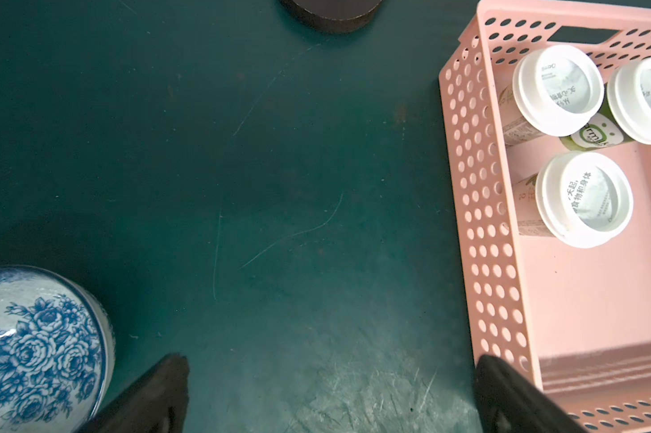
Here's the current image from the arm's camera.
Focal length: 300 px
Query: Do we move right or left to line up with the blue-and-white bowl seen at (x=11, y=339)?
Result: Left.
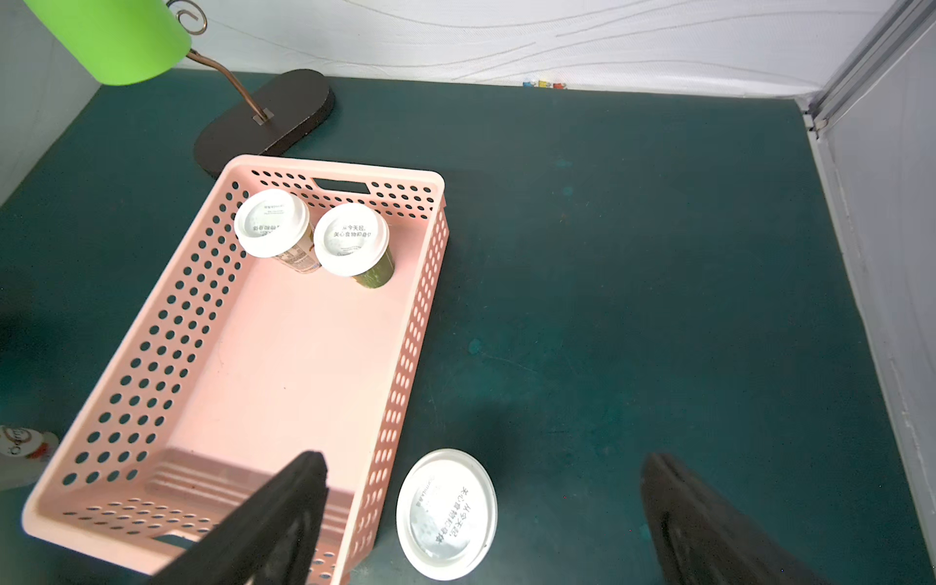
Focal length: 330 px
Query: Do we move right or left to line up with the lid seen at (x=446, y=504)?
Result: Left.
